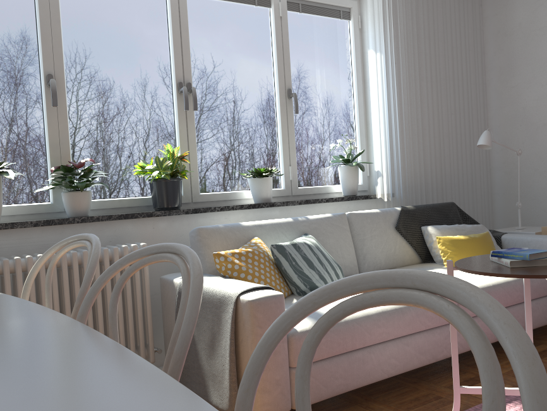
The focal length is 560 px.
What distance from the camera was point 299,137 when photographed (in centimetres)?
402

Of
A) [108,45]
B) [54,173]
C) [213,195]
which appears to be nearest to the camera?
[54,173]

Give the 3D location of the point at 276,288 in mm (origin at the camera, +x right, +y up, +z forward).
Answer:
(18, -408, 2751)

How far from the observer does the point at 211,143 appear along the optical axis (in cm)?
364

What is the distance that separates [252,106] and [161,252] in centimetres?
278

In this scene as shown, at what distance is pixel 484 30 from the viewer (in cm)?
476

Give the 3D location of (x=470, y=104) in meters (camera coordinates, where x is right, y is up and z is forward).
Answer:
(1.61, 0.83, 4.54)

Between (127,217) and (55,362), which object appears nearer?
(55,362)

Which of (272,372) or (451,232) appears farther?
(451,232)

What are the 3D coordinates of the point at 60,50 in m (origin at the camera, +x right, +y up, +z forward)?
(-1.16, 0.85, 3.11)

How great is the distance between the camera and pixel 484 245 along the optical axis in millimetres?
3469

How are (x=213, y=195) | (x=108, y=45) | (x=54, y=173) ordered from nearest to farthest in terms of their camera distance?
(x=54, y=173) < (x=108, y=45) < (x=213, y=195)

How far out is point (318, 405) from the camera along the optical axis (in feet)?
8.53

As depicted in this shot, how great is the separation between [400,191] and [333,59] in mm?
1110

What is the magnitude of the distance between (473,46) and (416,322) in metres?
2.83

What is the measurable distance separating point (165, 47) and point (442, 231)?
2.13 metres

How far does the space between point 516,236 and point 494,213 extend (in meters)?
1.13

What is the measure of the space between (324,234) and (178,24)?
5.16 feet

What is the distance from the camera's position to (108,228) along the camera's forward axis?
119 inches

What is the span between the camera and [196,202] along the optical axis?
11.6 feet

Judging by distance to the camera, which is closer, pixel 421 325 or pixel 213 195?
pixel 421 325

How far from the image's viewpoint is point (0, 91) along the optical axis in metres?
2.98

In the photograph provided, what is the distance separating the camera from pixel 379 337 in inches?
99.7
